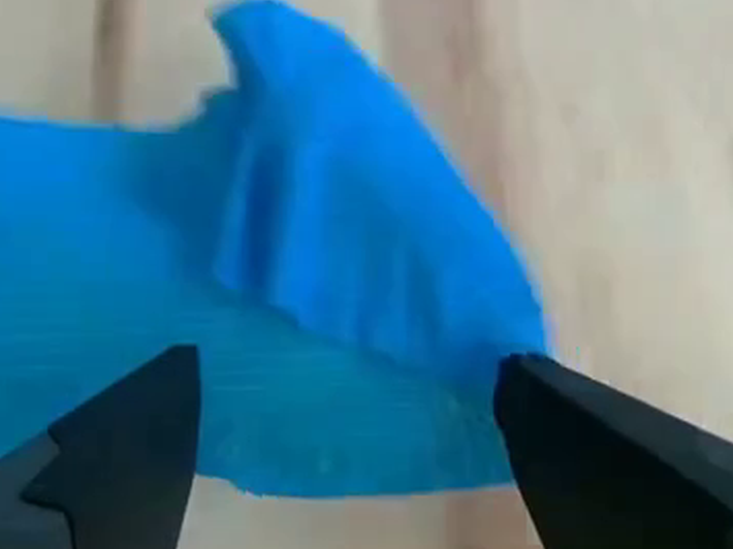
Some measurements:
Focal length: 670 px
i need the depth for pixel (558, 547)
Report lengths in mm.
91
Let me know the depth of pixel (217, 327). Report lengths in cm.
16.8
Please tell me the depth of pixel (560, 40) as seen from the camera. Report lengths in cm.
19.3
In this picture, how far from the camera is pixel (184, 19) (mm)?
200
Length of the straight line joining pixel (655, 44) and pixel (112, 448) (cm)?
18.3
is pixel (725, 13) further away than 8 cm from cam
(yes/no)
Yes
